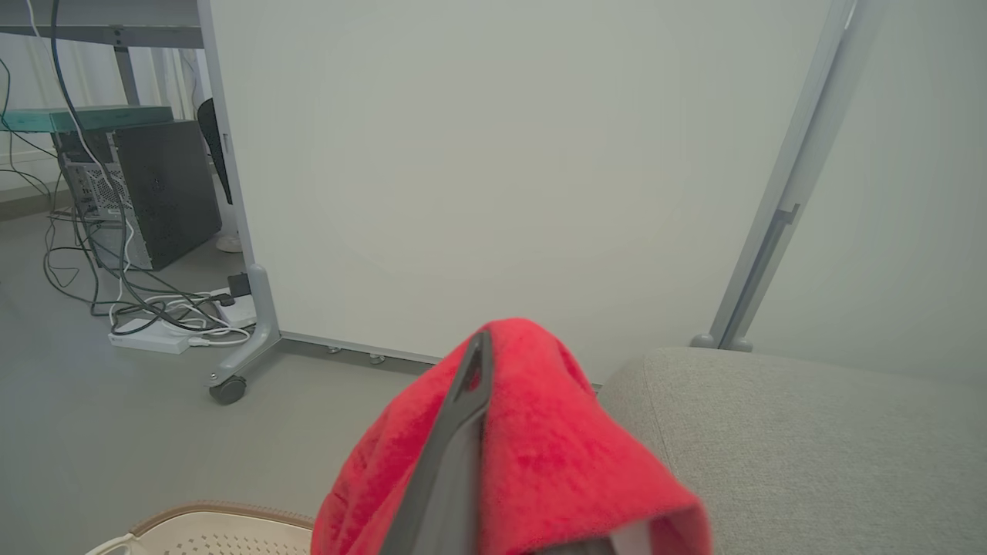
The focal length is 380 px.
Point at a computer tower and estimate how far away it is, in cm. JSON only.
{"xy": [152, 155], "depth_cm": 124.6}
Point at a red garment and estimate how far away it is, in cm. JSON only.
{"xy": [574, 482], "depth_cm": 5.4}
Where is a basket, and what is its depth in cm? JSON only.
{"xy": [207, 526], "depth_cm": 43.7}
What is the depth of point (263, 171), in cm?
72.1
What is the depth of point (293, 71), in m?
0.631
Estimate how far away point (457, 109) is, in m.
0.623
